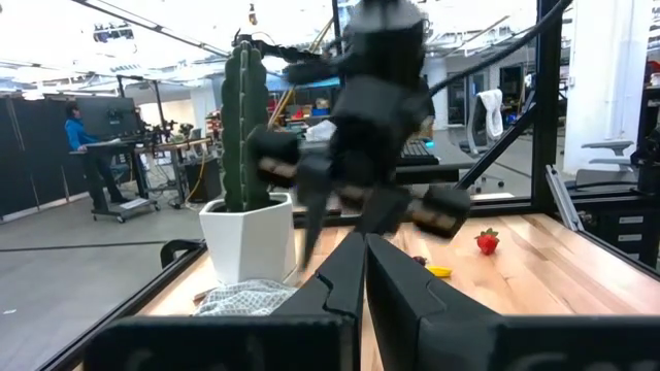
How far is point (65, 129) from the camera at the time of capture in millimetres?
3710

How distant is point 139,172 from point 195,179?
24.78 inches

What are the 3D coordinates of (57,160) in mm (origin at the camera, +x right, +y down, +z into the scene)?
(-3091, -321, 3700)

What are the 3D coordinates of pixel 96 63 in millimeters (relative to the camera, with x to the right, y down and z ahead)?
(-2949, -1565, 4115)

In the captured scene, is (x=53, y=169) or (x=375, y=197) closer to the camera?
(x=375, y=197)

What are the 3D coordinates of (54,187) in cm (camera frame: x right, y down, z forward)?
(-313.4, -2.1, 370.9)

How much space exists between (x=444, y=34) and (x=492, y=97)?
1.20m

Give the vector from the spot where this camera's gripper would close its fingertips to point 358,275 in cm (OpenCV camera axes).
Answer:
(-0.5, 0.0, -3.6)

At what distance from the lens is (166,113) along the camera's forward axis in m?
4.46

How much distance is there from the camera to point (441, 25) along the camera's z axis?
155.96 inches

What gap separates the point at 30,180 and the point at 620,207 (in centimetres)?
478.5

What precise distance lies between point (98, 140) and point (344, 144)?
394.7 cm

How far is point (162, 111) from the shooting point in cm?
443.2

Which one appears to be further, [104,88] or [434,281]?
[104,88]

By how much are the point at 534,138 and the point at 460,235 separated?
0.29 meters

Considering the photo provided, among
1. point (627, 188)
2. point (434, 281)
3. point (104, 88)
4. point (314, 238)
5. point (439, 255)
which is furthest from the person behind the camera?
point (104, 88)

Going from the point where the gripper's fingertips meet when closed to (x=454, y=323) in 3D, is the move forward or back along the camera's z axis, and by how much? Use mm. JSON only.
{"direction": "back", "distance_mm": 63}

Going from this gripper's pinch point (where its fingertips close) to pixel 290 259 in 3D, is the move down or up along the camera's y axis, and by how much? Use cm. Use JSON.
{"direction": "down", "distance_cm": 8.9}

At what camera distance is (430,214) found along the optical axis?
0.905 ft

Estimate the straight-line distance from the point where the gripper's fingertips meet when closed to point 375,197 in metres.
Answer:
0.16

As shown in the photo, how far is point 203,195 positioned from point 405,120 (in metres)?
3.69

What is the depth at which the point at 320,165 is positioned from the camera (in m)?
0.26

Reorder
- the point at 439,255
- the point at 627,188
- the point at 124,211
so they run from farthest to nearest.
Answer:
the point at 124,211 > the point at 627,188 > the point at 439,255

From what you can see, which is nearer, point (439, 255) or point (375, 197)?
point (375, 197)

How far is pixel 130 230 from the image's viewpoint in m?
3.11

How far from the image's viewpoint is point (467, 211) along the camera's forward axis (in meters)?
0.26

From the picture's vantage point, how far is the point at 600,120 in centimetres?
315.6
